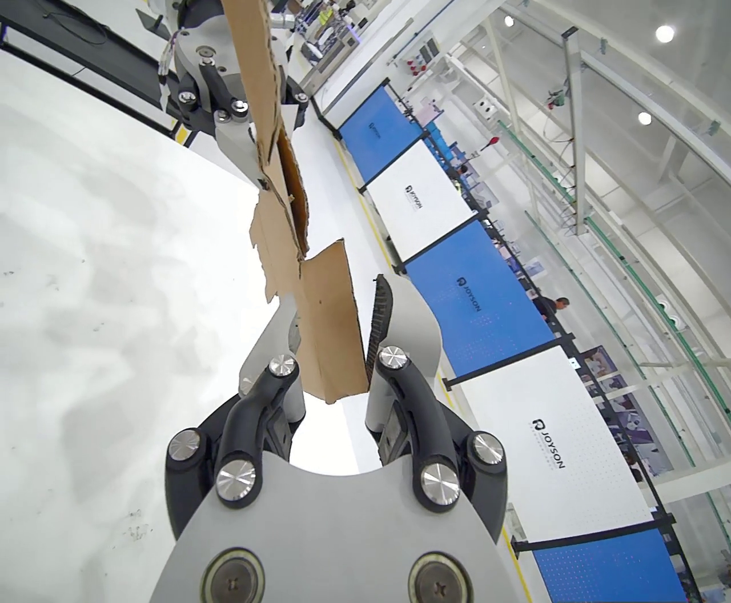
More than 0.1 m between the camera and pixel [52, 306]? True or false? True.
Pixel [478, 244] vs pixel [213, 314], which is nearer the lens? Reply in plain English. Should be pixel [213, 314].
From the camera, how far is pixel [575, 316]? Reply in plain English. About 3.79 m from the camera.
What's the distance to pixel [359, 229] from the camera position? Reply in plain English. It's about 2.84 m away.
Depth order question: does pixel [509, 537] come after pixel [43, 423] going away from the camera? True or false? True.
